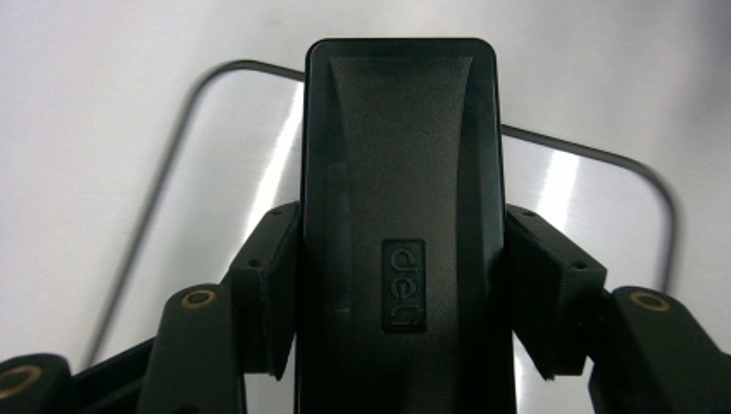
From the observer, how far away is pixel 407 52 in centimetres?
8.5

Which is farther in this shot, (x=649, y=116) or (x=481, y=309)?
(x=649, y=116)

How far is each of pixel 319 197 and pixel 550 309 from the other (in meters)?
0.049

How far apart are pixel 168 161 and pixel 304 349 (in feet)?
0.310

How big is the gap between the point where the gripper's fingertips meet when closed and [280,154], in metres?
0.049

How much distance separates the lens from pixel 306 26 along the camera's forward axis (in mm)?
138

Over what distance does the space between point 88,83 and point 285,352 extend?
0.137 m

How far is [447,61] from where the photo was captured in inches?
3.33

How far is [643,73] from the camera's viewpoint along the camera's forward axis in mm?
125

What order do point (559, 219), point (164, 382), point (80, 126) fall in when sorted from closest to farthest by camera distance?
point (164, 382) → point (559, 219) → point (80, 126)

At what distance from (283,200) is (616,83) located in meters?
0.119

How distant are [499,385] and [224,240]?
0.092 m

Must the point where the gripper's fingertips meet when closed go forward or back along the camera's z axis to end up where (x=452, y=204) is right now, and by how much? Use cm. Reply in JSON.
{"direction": "back", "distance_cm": 3.3}

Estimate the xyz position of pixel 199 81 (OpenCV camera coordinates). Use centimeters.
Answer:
(-6.1, -4.6, 13.8)

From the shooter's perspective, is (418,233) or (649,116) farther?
(649,116)

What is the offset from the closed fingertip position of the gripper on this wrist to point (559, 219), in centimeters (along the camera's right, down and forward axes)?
(5.0, -0.2, 0.4)

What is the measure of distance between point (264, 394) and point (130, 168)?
0.093m

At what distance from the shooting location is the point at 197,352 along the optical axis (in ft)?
0.167

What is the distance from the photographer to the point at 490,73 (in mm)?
84

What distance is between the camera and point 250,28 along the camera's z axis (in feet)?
0.459

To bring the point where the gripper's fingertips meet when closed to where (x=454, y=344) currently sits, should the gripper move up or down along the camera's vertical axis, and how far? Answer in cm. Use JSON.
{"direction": "down", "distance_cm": 2.1}

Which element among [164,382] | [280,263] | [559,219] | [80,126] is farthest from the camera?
[80,126]

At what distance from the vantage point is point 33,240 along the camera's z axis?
133mm

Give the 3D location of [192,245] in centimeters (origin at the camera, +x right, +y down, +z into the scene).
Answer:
(-5.8, 1.3, 12.5)

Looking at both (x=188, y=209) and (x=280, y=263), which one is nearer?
(x=280, y=263)

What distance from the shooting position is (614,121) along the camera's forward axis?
0.403ft

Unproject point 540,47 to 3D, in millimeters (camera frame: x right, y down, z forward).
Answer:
(62, -55, 129)
